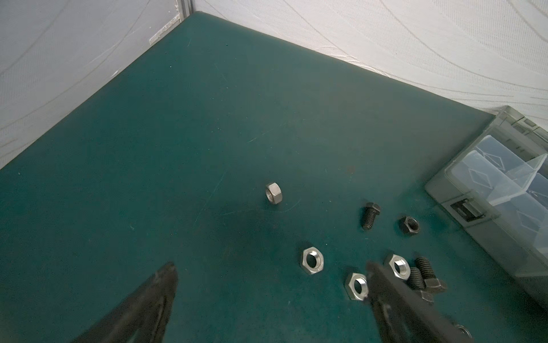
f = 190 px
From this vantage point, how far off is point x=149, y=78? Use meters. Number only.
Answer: 0.333
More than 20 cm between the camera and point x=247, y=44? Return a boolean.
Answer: true
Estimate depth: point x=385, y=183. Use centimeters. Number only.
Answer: 29.3
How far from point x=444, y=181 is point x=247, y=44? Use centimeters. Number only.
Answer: 44.3
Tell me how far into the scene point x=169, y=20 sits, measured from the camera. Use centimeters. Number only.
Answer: 46.6
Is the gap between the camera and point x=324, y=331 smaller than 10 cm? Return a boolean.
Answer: false
